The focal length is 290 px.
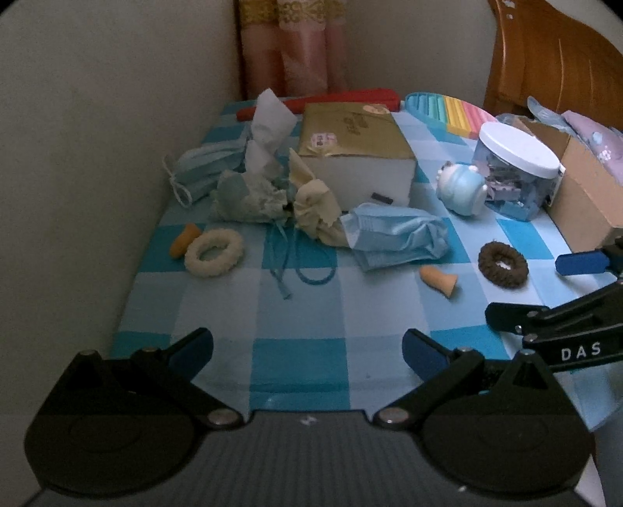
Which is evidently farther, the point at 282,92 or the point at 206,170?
the point at 282,92

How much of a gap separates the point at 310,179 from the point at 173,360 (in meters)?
0.157

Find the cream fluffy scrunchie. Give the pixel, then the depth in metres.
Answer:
[214,252], 0.222 metres

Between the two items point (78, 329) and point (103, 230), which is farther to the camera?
point (103, 230)

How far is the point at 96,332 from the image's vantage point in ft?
0.510

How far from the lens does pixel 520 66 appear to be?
71.7cm

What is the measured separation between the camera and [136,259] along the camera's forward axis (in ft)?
0.709

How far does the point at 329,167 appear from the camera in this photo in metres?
0.217

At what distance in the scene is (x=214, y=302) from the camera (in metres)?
0.193

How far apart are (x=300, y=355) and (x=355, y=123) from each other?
0.204 m

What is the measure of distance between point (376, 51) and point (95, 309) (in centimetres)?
122.5

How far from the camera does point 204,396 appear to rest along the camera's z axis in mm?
68

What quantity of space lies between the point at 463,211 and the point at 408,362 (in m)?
0.170

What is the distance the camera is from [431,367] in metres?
0.109

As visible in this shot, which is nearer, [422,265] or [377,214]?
[377,214]

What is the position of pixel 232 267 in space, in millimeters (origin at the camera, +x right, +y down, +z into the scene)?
(-58, 4, 214)

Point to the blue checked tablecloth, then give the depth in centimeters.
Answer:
(304, 351), 16.9 centimeters

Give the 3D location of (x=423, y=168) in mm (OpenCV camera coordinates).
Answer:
(133, -110, 310)

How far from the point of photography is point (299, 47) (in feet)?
1.499
